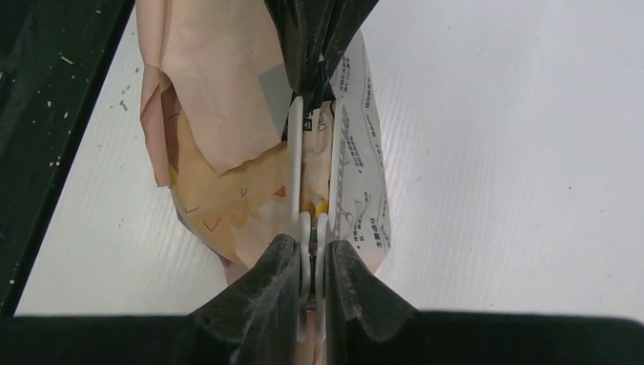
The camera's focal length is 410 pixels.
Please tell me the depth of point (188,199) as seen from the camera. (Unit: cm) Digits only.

21.8

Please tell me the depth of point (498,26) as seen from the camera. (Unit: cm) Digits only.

34.2

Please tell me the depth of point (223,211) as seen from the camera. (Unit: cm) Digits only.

21.4

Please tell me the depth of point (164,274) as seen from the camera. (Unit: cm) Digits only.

28.8

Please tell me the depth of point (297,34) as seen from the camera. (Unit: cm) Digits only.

15.5

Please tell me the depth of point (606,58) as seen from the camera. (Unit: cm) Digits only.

34.4

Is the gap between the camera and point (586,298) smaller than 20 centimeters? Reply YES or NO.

NO.

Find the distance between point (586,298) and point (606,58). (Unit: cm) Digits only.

19.7

